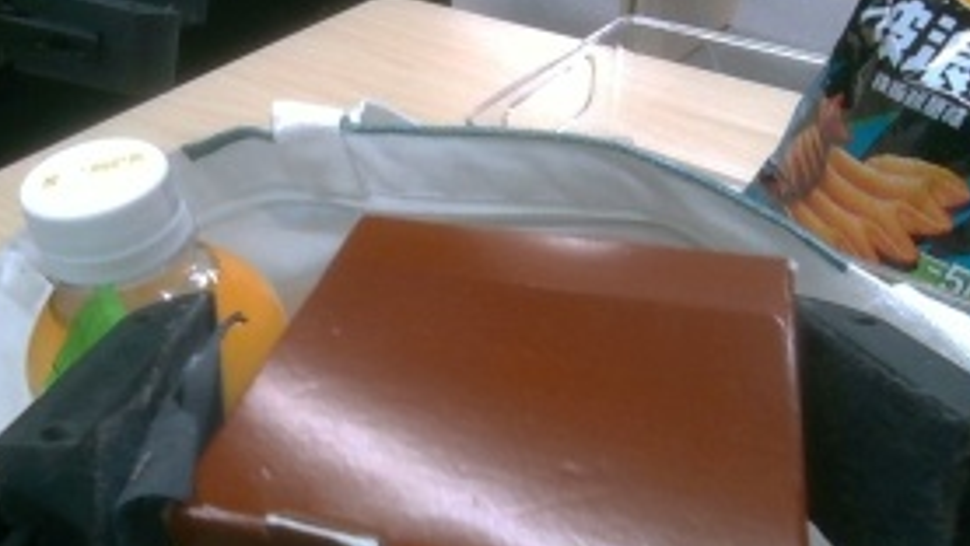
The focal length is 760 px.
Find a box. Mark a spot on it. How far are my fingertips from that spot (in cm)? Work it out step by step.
Where the fingertips would meet: at (480, 329), depth ≈ 11.2 cm
Box: at (520, 355), depth ≈ 7.9 cm
Ahead = object depth − fingertip depth = 7.9 − 11.2 = -3.3 cm
Right of the fingertips ≈ 0.2 cm
Down from the fingertips ≈ 0.1 cm
Total distance = √(ahead² + right² + down²) = √((-3.3)² + 0.2² + 0.1²) = 3.3 cm
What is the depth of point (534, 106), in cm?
51.2
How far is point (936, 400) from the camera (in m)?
0.071
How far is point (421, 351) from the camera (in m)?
0.080
